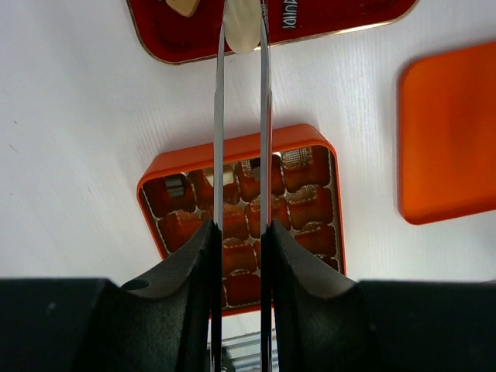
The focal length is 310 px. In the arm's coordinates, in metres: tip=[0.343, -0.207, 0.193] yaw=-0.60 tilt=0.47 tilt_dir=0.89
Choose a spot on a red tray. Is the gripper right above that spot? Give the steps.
Red tray: at (174, 38)
Where the gripper would land: (237, 150)
Error right in the picture ≈ -0.054 m
Error up in the picture ≈ 0.091 m
Picture right, in the arm's axes = (cos(yaw), sin(yaw)) = (cos(-0.60), sin(-0.60)) = (0.825, -0.565)
Picture up, in the arm's axes = (-sin(yaw), cos(yaw)) = (0.565, 0.825)
Move = error right × picture right + error up × picture up = -0.054 × (0.825, -0.565) + 0.091 × (0.565, 0.825) = (0.007, 0.106) m
Target = tip + move = (0.343, -0.207) + (0.007, 0.106) = (0.350, -0.101) m
Distance to move = √(0.007² + 0.106²) = 0.106 m
Lined up (within 0.02 m)? 0.106 ≥ 0.02, so no
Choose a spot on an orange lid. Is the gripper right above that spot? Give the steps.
Orange lid: at (446, 114)
Where the gripper would land: (237, 150)
Error right in the picture ≈ 0.215 m
Error up in the picture ≈ 0.024 m
Picture right, in the arm's axes = (cos(yaw), sin(yaw)) = (cos(-0.60), sin(-0.60)) = (0.825, -0.565)
Picture up, in the arm's axes = (-sin(yaw), cos(yaw)) = (0.565, 0.825)
Move = error right × picture right + error up × picture up = 0.215 × (0.825, -0.565) + 0.024 × (0.565, 0.825) = (0.191, -0.102) m
Target = tip + move = (0.343, -0.207) + (0.191, -0.102) = (0.534, -0.309) m
Distance to move = √(0.191² + (-0.102)²) = 0.217 m
Lined up (within 0.02 m)? 0.217 ≥ 0.02, so no
